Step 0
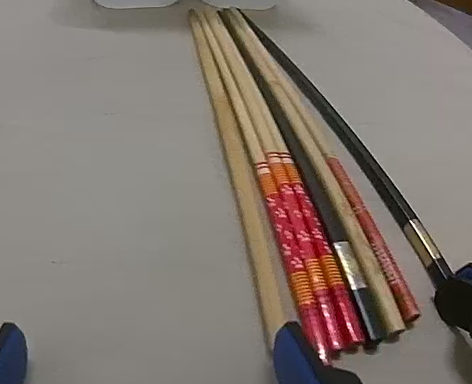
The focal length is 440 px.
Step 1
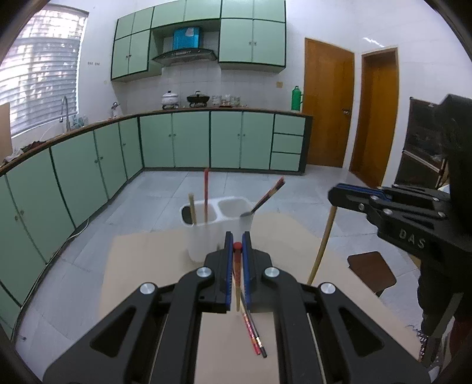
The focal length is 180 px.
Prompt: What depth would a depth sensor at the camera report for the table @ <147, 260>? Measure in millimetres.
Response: 374 millimeters

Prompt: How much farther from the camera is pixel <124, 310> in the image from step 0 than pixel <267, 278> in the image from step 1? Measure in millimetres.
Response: 53 millimeters

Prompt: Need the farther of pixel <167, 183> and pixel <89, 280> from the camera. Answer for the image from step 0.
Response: pixel <167, 183>

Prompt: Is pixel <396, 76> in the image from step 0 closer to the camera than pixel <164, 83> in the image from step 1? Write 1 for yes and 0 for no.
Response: 1

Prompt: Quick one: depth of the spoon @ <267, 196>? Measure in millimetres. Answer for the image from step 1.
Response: 329 millimeters

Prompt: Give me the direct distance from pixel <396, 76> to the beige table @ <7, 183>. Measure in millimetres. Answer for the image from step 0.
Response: 241 millimeters

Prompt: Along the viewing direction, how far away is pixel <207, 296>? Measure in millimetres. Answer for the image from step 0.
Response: 135 millimeters

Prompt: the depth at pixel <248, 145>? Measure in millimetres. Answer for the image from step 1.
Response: 2058 millimeters

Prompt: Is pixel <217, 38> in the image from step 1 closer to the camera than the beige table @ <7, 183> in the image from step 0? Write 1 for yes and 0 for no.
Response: 0

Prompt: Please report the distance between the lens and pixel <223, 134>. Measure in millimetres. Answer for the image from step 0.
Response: 189 millimeters

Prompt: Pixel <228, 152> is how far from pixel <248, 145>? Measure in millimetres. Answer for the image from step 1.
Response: 251 millimeters

